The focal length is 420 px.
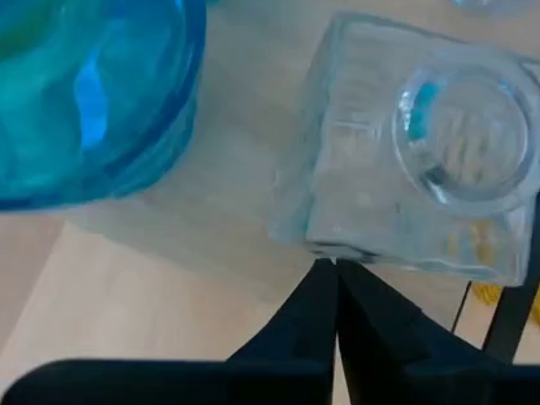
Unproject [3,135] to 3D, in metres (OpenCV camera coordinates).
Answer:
(-0.042, -0.011, 0.068)

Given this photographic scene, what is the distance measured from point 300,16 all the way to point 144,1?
0.324 feet

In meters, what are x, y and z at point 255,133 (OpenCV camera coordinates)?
(-0.005, -0.026, 0.156)

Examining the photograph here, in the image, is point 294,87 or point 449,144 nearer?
point 449,144

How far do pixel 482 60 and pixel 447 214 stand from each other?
3.2cm

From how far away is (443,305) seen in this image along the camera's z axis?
6.24 inches

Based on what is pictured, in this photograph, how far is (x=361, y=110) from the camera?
8.7 centimetres

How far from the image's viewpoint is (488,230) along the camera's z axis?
0.087 metres

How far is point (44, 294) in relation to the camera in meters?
0.283

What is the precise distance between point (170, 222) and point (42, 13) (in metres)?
0.093

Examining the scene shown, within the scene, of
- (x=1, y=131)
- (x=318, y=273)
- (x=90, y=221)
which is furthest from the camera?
(x=90, y=221)

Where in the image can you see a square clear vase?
(426, 152)

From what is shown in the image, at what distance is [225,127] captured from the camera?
0.509 feet

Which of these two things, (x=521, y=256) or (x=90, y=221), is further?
(x=90, y=221)

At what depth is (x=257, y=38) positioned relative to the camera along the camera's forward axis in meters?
0.158

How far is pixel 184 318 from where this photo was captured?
0.955ft

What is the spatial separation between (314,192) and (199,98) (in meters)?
0.085

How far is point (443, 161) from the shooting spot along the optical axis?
0.273 ft
